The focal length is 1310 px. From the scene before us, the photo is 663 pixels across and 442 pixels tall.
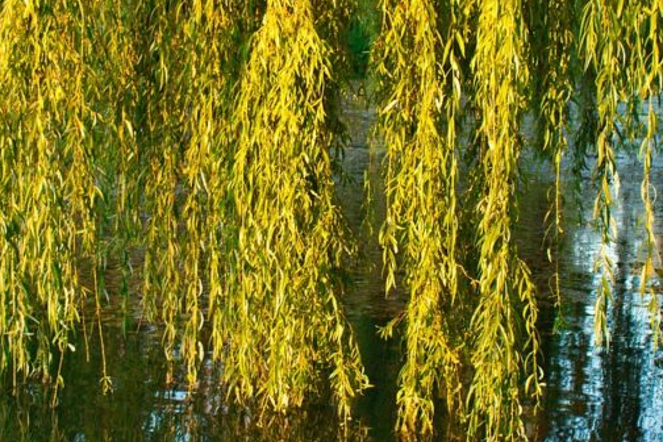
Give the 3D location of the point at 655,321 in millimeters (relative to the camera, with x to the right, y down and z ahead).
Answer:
(1208, 375, 4920)

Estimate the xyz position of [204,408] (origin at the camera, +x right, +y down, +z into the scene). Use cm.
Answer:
(-63, 93, 651)

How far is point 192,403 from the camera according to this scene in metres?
6.58

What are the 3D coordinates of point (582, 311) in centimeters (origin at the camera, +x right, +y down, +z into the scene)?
(168, 61, 886)

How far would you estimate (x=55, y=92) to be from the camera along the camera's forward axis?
542 cm

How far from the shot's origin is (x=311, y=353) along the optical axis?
5.77 meters

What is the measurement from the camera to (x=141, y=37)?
597 cm

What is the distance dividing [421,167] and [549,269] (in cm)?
501

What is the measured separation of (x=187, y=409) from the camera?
6477mm

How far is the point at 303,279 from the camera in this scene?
561 centimetres

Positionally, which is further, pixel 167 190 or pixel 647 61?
pixel 167 190

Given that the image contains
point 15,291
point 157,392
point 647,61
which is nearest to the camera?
point 647,61

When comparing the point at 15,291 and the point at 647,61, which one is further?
the point at 15,291

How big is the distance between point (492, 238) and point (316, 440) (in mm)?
1469

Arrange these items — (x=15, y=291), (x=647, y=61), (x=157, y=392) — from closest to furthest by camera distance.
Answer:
(x=647, y=61) < (x=15, y=291) < (x=157, y=392)

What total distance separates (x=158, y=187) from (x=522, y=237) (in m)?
5.96

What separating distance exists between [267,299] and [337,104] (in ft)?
3.28

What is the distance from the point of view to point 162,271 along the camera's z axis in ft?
20.7

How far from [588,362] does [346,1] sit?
2889 millimetres

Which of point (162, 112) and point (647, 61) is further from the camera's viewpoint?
point (162, 112)

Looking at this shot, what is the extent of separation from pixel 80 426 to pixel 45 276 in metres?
1.00

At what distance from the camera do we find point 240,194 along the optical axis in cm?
558

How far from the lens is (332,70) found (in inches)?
226
